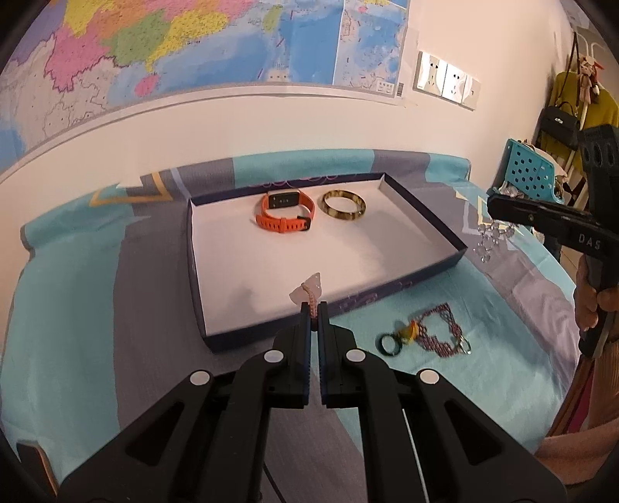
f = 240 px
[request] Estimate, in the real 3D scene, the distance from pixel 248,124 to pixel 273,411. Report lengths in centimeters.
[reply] 34.6 centimeters
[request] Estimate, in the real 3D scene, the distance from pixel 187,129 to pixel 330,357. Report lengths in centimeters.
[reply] 33.4 centimeters
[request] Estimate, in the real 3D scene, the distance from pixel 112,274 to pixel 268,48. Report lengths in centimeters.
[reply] 34.7 centimeters
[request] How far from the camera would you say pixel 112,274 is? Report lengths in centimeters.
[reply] 19.5 centimeters
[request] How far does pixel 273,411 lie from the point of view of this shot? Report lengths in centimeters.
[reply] 13.8 centimeters
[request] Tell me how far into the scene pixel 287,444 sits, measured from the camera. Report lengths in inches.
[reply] 4.7 inches
